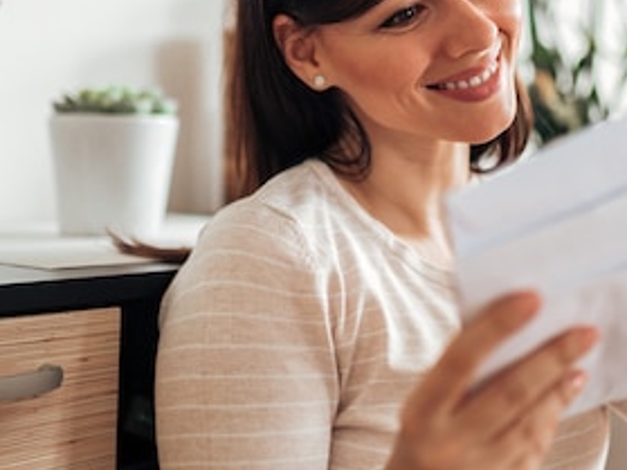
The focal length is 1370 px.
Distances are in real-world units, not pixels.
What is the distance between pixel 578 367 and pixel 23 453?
544 millimetres

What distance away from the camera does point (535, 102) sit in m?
2.53

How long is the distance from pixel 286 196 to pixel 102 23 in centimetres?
84

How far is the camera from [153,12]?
2036 mm

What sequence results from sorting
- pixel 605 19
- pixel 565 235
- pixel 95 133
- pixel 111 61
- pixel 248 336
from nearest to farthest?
pixel 565 235 → pixel 248 336 → pixel 95 133 → pixel 111 61 → pixel 605 19

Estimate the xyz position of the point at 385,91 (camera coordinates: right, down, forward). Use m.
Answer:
(0.06, -0.13, 1.21)

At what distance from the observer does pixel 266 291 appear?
3.64 ft

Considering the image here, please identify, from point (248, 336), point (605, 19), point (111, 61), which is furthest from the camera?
point (605, 19)

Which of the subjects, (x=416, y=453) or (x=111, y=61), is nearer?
(x=416, y=453)

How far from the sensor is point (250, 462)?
1.06 meters

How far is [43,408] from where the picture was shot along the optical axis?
119 cm

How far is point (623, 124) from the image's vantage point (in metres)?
0.79

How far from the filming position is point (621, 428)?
2.54 metres

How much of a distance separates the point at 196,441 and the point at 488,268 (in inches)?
15.5

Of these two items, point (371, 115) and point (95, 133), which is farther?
point (95, 133)

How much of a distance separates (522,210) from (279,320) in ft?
1.22

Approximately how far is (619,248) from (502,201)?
0.09 metres

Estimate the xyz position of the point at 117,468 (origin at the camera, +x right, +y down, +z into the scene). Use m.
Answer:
(-0.19, 0.23, 1.37)

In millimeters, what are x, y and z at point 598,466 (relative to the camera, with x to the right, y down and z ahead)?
(264, 213, 1271)

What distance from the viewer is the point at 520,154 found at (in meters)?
1.52

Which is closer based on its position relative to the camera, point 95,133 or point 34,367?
point 34,367

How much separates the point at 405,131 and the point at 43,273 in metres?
0.35

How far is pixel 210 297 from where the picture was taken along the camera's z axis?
1.11 metres
